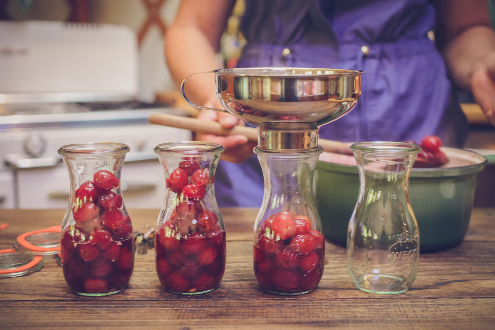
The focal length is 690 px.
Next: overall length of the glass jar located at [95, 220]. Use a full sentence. The physical length of the glass jar located at [95, 220] comes to roughly 14.5 cm.
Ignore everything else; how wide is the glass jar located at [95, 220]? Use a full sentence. In reality, the glass jar located at [95, 220] is 6.4 cm wide.
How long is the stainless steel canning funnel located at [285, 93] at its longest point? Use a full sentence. The real-world length of the stainless steel canning funnel located at [285, 93] comes to approximately 16.2 cm.
